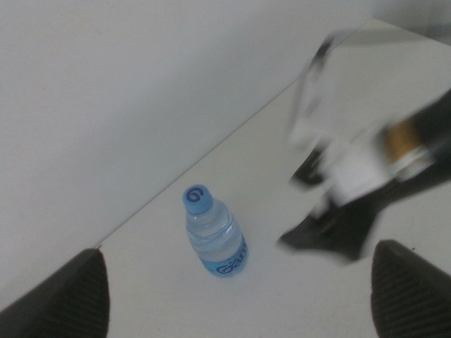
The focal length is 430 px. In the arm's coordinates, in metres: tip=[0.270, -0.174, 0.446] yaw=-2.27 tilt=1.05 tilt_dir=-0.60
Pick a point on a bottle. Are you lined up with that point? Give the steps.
Bottle: at (216, 232)
Spot straight below the gripper: below the image
Error right in the image ~ -0.075 m
Error up in the image ~ 0.212 m
Image right, in the arm's axes = (cos(yaw), sin(yaw)) = (cos(-2.27), sin(-2.27)) = (-0.644, -0.765)
Image up, in the arm's axes = (-sin(yaw), cos(yaw)) = (0.765, -0.644)
Move = error right * image right + error up * image up = -0.075 * (-0.644, -0.765) + 0.212 * (0.765, -0.644) = (0.210, -0.079) m
New position = tip + move = (0.270, -0.174) + (0.210, -0.079) = (0.480, -0.253) m
Length of the move = sqrt(0.210**2 + (-0.079)**2) = 0.224 m
Lined up (within 0.02 m)? 0.224 >= 0.02, so no
